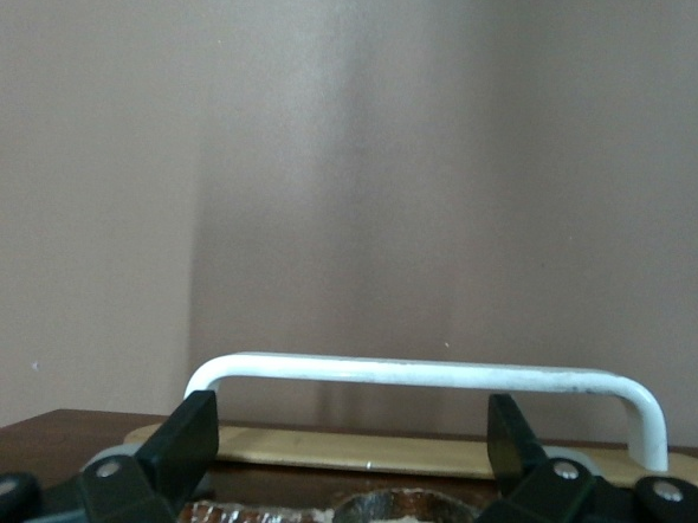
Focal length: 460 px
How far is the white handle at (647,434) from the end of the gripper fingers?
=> 0.104 meters.
